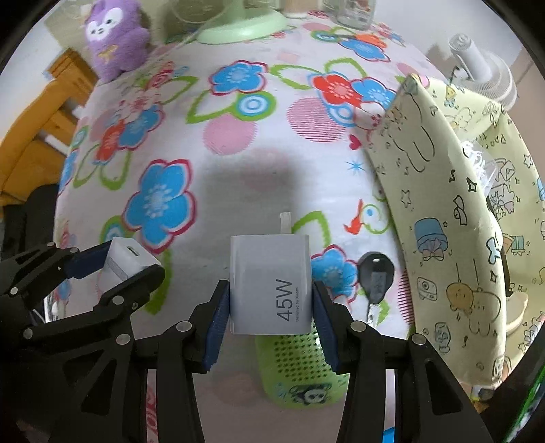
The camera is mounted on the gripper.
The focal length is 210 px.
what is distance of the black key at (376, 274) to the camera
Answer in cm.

14.6 centimetres

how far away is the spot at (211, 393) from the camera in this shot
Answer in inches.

5.4 inches

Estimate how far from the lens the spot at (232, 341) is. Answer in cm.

14.7 centimetres

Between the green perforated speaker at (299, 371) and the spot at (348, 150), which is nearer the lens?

the green perforated speaker at (299, 371)

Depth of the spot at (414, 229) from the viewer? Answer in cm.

12.2 centimetres

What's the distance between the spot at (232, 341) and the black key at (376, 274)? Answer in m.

0.124 metres

